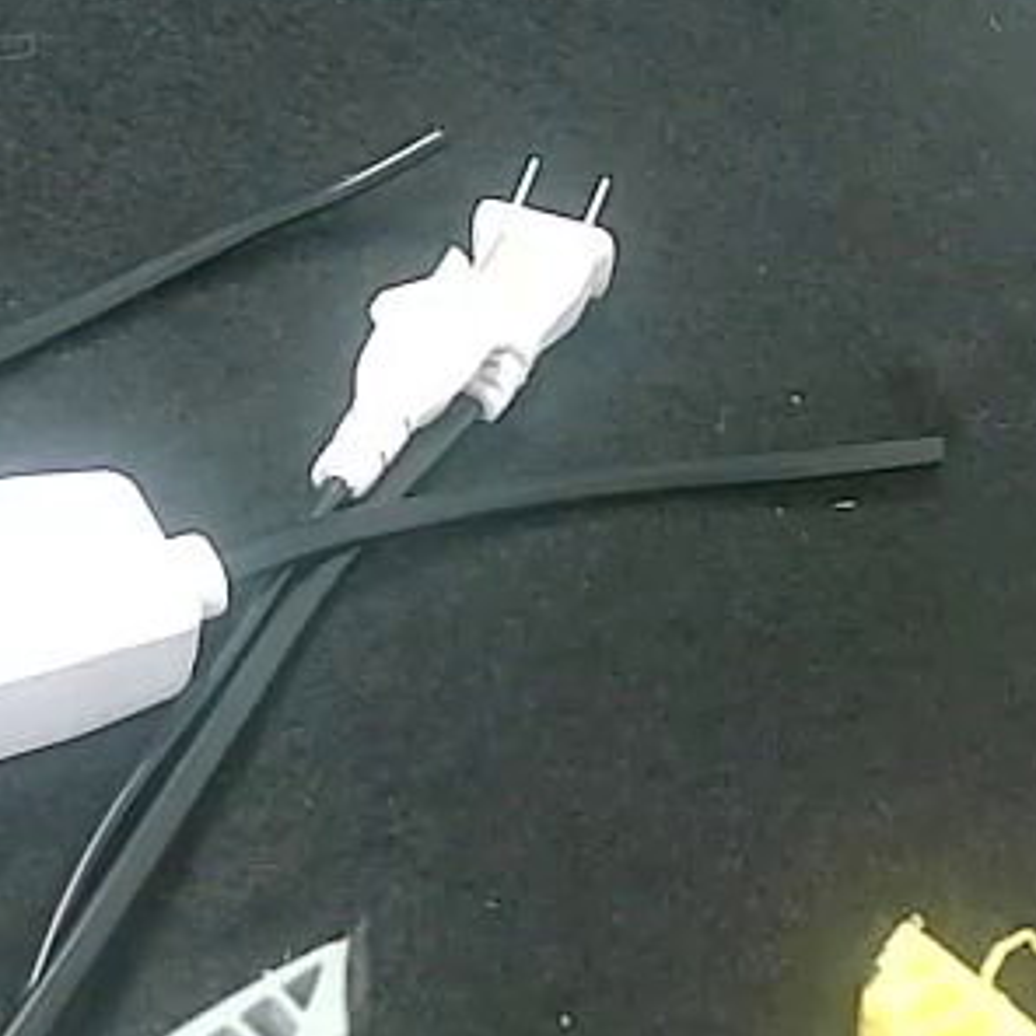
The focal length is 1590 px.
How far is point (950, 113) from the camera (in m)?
0.336
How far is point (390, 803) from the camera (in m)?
0.210
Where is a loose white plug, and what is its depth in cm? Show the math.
Position in the image: (477, 316)
Opposite edges: (385, 289), (513, 398)
Span in pixels = √((513 - 385)² + (398 - 289)²) = 168 px
Actual span ≈ 2.6 cm
Distance = focal length × actual span / span in pixels = 1590 × 2.6 / 168 = 24.6 cm
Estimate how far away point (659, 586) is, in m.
0.243
